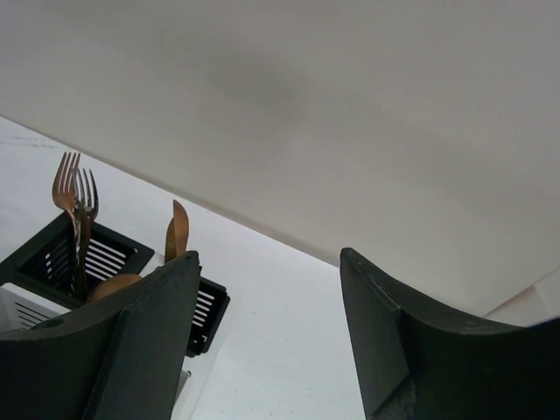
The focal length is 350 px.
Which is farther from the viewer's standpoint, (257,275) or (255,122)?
(257,275)

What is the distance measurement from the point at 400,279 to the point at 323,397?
28.6cm

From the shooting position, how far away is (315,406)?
17.99 inches

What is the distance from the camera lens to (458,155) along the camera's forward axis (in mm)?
483

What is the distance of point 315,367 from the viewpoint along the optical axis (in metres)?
0.50

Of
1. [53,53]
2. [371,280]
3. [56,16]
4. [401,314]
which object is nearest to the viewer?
[401,314]

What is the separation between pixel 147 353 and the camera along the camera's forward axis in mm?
90

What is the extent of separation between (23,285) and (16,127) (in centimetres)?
43.4

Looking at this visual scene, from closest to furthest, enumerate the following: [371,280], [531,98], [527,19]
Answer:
[371,280], [527,19], [531,98]

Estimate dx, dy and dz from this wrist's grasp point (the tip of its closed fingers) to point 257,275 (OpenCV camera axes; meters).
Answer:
(-0.034, 0.084, 0.423)

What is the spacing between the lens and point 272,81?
47.0 cm

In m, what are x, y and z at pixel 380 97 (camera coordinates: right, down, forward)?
(0.130, -0.152, 0.455)

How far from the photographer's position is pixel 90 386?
2.54 inches

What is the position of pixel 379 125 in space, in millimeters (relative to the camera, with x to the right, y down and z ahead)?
(136, -121, 479)

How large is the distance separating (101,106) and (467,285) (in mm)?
710

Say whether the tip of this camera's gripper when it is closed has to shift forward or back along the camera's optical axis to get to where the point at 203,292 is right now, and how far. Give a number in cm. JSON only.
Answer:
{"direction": "forward", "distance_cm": 23.1}

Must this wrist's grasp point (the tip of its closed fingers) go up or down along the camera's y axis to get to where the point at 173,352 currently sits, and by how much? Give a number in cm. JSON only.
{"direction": "down", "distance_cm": 2.6}

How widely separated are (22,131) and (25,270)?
40.0 cm

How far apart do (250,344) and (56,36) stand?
0.52m

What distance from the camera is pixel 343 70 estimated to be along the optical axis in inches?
17.40

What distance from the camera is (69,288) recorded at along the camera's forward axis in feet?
1.25

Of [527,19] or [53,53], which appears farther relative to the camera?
[53,53]

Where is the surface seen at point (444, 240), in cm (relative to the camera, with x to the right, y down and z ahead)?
(27.6, 4.7, 58.2)

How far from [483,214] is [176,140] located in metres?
0.50

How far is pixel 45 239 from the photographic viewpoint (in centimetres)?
34.1

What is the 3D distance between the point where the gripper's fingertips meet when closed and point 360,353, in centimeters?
5.6

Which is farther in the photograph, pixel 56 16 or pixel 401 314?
pixel 56 16
